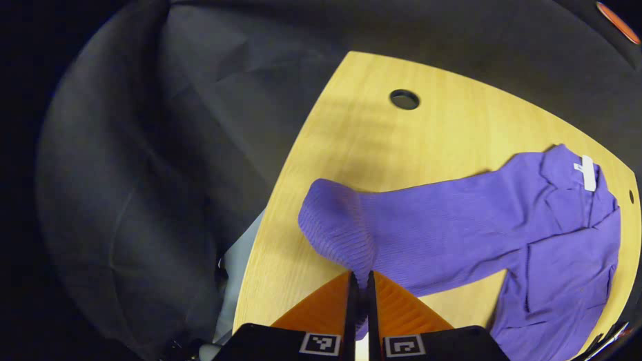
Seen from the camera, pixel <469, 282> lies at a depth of 0.206 meters.
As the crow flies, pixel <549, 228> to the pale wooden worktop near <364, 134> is 0.367 meters.
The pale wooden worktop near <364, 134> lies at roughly 0.330 meters from the camera.
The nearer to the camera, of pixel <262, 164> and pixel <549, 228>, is pixel <549, 228>.
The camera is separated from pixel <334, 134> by 0.332 meters.
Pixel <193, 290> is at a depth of 0.617 meters.
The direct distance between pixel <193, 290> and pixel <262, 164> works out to 0.646 meters.
